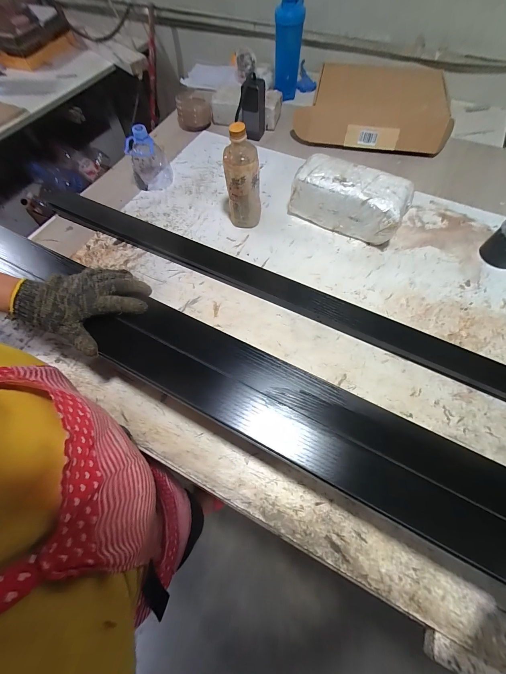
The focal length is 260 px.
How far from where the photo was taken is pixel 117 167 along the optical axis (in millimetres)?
801

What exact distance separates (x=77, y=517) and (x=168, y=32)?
197.7cm

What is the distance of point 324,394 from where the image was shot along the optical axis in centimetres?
34.3

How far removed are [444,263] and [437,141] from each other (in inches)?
16.02

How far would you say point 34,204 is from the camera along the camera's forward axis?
4.525 feet

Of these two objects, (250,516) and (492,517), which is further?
(250,516)

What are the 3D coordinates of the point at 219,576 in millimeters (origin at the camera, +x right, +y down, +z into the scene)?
(-139, 997, 1095)

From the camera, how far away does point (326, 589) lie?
1036 mm

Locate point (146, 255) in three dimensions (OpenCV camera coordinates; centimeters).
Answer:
(-24.8, -19.0, 61.5)

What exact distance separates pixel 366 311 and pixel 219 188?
525 millimetres

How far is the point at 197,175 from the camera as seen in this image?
29.66 inches

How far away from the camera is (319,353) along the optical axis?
49.1cm

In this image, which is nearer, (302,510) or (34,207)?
(302,510)

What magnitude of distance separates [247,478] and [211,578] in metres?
1.060

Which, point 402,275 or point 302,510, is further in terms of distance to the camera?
point 402,275

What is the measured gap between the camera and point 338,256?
0.597 meters

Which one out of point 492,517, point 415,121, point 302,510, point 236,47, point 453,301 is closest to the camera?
point 492,517

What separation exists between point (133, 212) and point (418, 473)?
80.3cm

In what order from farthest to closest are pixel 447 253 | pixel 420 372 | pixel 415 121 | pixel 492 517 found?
pixel 415 121 → pixel 447 253 → pixel 420 372 → pixel 492 517

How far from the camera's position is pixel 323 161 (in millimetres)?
573

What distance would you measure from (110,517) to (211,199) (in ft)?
2.350

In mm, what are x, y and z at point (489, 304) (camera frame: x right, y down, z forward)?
(480, -66, 534)

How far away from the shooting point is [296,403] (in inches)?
13.55
